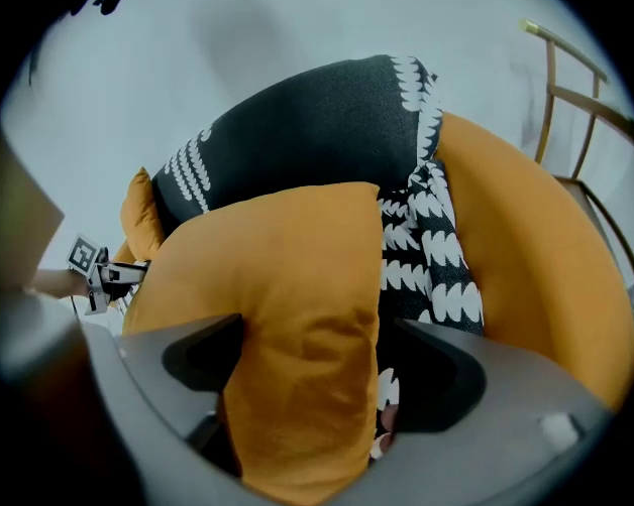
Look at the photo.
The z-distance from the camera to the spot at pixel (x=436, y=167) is 16.5 centimetres.
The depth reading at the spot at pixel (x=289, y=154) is 26.9 centimetres.
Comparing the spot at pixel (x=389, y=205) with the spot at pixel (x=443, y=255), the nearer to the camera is the spot at pixel (x=443, y=255).
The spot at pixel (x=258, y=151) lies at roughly 27.6 centimetres from the camera.
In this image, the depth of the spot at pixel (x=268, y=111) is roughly 22.4 centimetres.
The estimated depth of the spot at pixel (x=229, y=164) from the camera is 30.7 centimetres.
